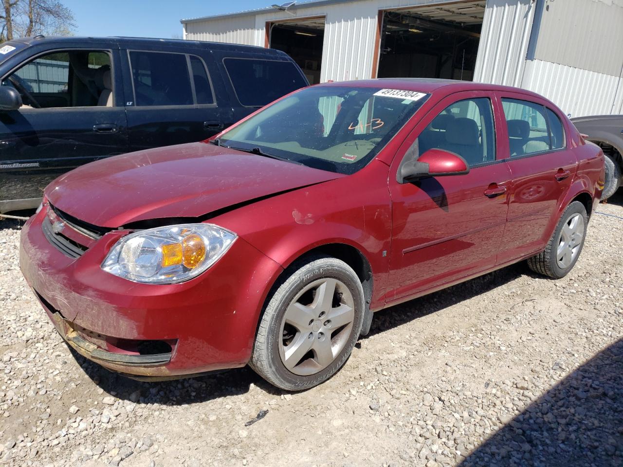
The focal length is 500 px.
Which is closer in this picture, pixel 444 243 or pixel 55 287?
pixel 55 287

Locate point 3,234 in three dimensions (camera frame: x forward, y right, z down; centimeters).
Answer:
(493, -306, 1)

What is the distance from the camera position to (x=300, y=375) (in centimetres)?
271

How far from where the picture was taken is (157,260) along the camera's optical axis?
87.1 inches

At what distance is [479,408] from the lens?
2.76 m

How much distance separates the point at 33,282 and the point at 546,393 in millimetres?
2968

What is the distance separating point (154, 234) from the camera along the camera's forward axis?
2260 millimetres

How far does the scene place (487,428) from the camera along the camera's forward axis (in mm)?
2609

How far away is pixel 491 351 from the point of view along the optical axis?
11.1 feet

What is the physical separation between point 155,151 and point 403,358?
7.20 ft

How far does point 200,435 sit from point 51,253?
1.19m

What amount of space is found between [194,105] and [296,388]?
3.83 meters

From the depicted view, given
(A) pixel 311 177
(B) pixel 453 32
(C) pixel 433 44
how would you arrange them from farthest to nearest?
(C) pixel 433 44, (B) pixel 453 32, (A) pixel 311 177

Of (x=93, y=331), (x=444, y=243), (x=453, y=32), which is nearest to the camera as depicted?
(x=93, y=331)

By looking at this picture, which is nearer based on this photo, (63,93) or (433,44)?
(63,93)

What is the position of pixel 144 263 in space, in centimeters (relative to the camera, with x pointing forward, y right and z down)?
(222, -75, 14)

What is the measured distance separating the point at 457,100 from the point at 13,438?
3230 mm

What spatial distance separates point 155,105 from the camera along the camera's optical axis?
5316mm

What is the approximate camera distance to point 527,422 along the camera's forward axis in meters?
2.67

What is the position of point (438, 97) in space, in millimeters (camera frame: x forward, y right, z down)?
(3262, 833, -894)

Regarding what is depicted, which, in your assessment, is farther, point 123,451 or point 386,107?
point 386,107

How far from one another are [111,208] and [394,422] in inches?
71.4

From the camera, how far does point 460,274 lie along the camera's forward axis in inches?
140
